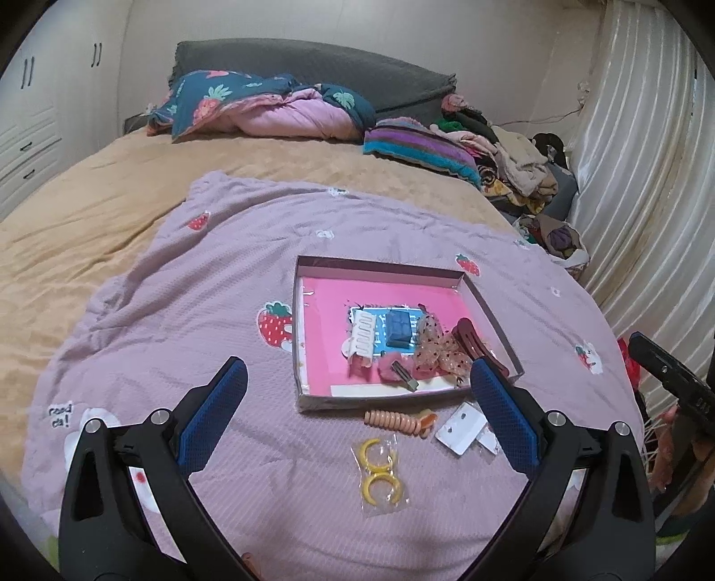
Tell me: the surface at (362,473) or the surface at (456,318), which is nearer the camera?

The surface at (362,473).

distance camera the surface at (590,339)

About 47 centimetres.

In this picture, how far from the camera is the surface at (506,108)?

About 177 centimetres.

